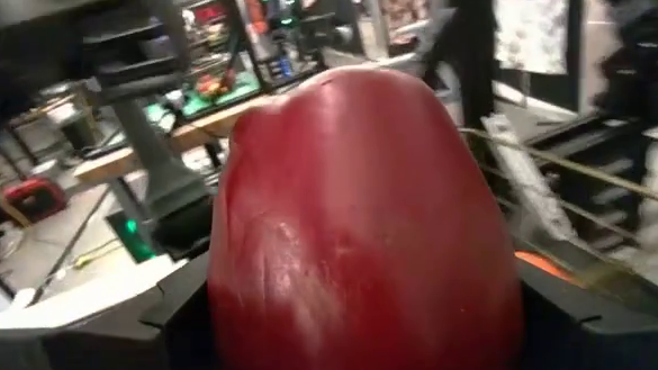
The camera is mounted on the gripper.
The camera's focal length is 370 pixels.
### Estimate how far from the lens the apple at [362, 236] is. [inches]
Approx. 2.5 in.

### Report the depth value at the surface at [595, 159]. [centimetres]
Approx. 47.4 cm.

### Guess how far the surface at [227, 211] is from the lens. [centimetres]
Approx. 7.4 cm.

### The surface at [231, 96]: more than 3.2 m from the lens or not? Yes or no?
No.

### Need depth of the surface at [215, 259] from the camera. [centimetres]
Approx. 7.4 cm.

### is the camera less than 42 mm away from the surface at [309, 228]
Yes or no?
No.

